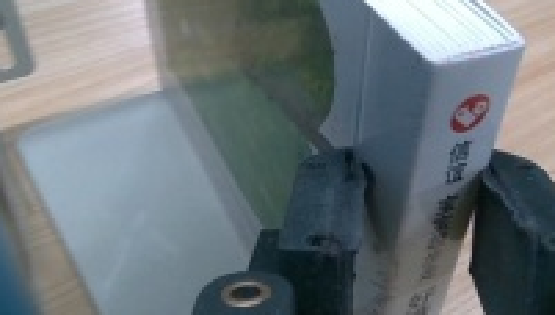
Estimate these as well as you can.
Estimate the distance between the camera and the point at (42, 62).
Approximately 0.294 m.
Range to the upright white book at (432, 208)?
Approximately 0.091 m.
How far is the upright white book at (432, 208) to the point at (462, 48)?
Approximately 0.027 m.
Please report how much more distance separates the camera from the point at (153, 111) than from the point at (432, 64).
Approximately 0.192 m.
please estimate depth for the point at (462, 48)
Approximately 0.074 m.
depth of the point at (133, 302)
Approximately 0.197 m.
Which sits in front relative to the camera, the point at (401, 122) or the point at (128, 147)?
The point at (401, 122).
